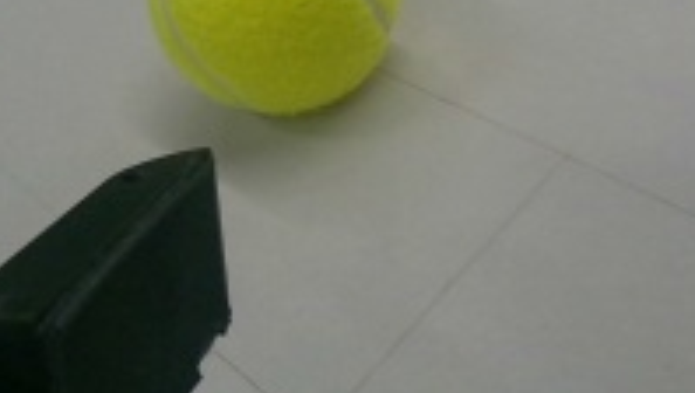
Please tell me the depth of the point at <286, 345> as seen from the camera. Round it. -> approx. 18cm
How far away does the point at <391, 57> sit from the point where this was shot? Round it. -> approx. 24cm
Which is nearest the camera out of the point at <75, 342> and the point at <510, 300>? -> the point at <75, 342>
Find the depth of the point at <619, 124>. Round it. -> approx. 20cm
Length of the straight line joining the point at <286, 345> and the point at <619, 124>? Round it. -> approx. 10cm
In this photo, does the point at <107, 173> lie less than 10cm from the point the shot was taken from? -> no
